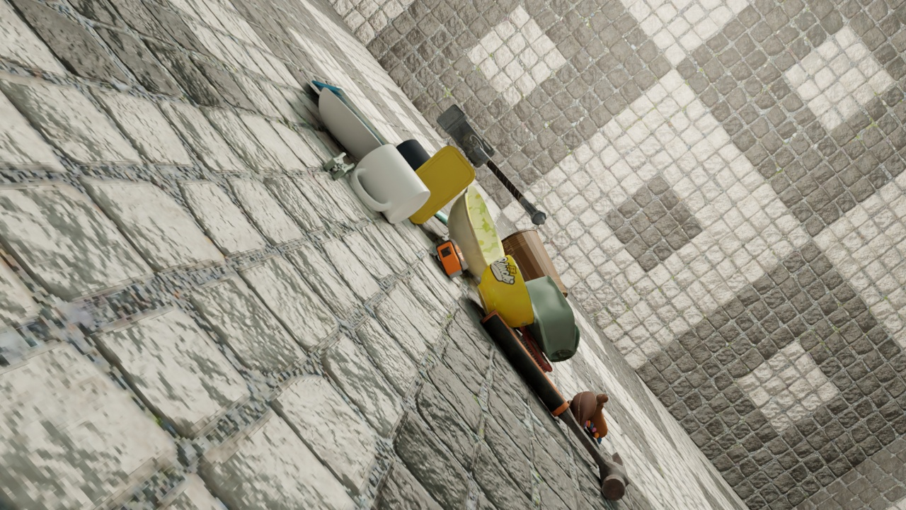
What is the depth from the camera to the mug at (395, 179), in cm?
93.4
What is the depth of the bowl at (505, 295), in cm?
105.2
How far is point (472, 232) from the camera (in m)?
1.18
